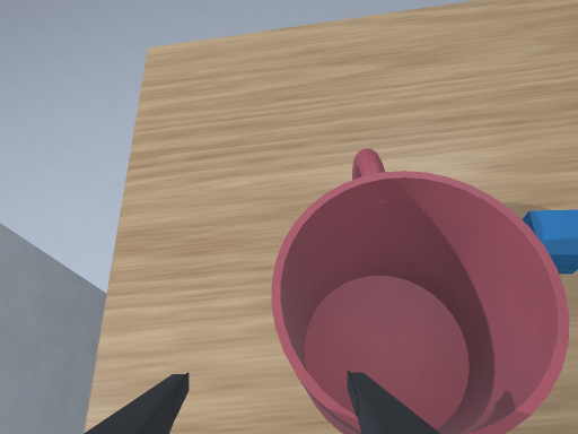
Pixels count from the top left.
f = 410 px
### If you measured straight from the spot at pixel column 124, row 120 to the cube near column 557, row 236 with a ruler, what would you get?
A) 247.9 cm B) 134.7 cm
B) 134.7 cm

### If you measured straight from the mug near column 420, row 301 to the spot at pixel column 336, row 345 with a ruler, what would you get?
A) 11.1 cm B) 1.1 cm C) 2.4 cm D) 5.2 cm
D) 5.2 cm

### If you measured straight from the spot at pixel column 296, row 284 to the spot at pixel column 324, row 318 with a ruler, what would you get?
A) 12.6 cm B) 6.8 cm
B) 6.8 cm

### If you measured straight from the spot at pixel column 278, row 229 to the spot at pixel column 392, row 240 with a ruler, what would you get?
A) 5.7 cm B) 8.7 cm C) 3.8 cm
B) 8.7 cm

